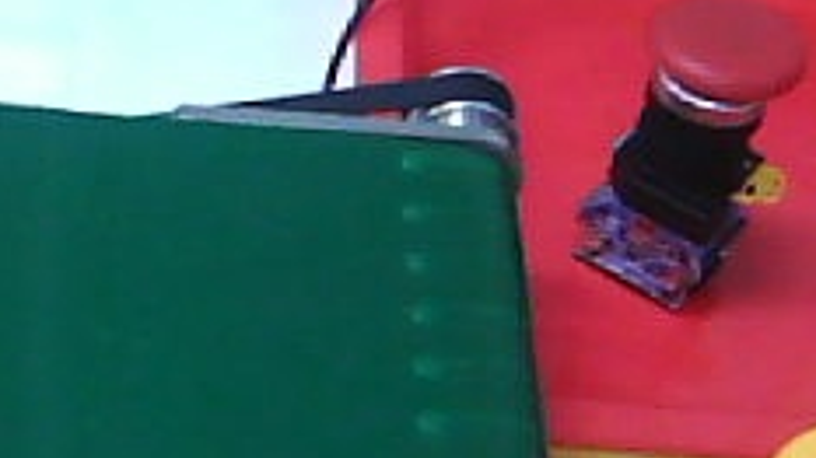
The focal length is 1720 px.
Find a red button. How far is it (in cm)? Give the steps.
Pixel: (726, 47)
Opposite edges: (653, 48), (803, 48)
Apparent span = 803 - 653 = 150 px
Real span ≈ 3.5 cm
Depth = focal length * real span / apparent span = 1720 * 3.5 / 150 = 40.1 cm
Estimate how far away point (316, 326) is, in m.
0.35
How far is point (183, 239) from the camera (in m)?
0.36
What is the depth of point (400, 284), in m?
0.35
